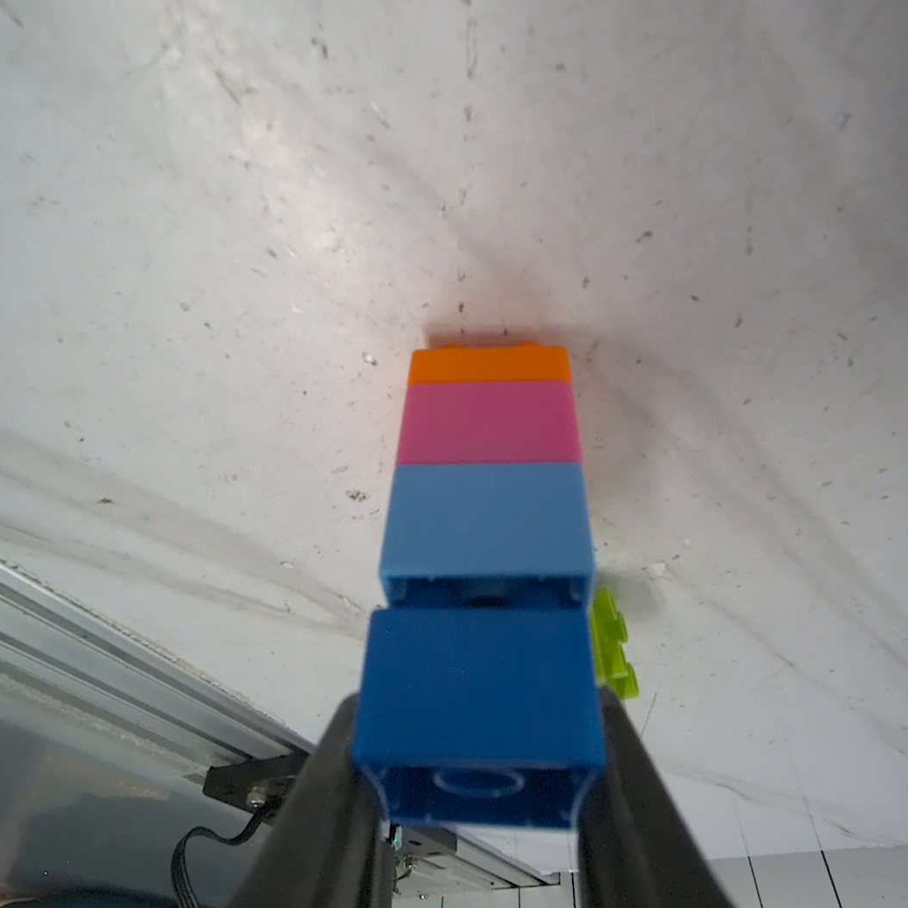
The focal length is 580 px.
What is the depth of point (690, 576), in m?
0.185
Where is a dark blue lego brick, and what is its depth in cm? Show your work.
Position in the image: (476, 740)
Opposite edges: (357, 716), (600, 719)
Apparent size = sqrt((600 - 357)^2 + (719 - 716)^2) = 243 px
Real size: about 3.1 cm
Depth = focal length * real size / apparent size = 580 * 3.1 / 243 = 7.4 cm
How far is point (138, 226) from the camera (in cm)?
10.3
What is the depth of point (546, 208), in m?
0.101
